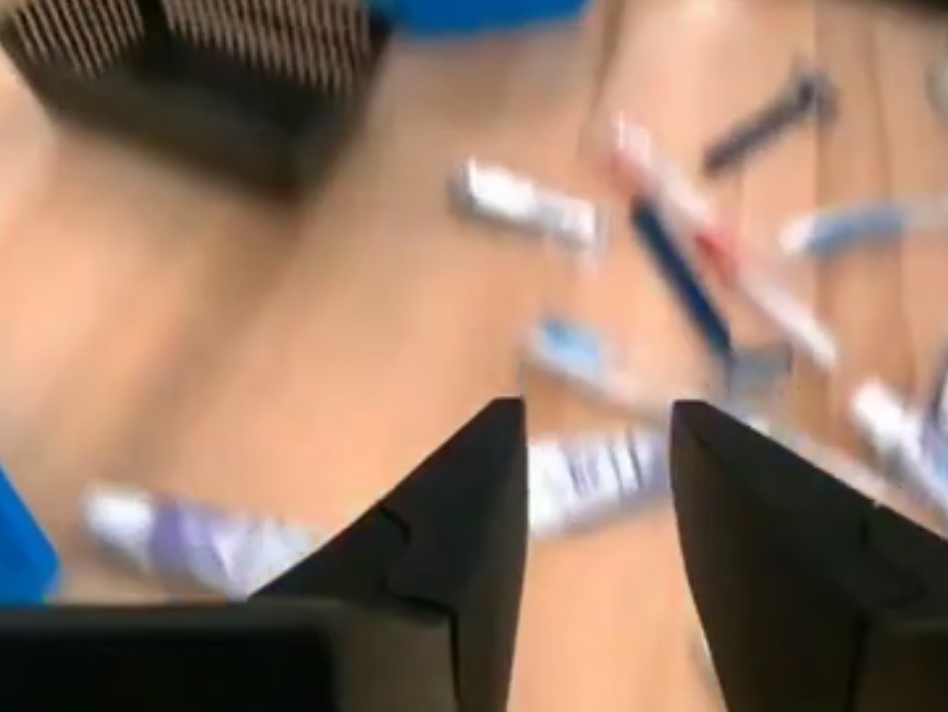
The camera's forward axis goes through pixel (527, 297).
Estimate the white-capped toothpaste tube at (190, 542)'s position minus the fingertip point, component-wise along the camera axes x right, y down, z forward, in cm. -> (-11.9, 6.0, 16.4)
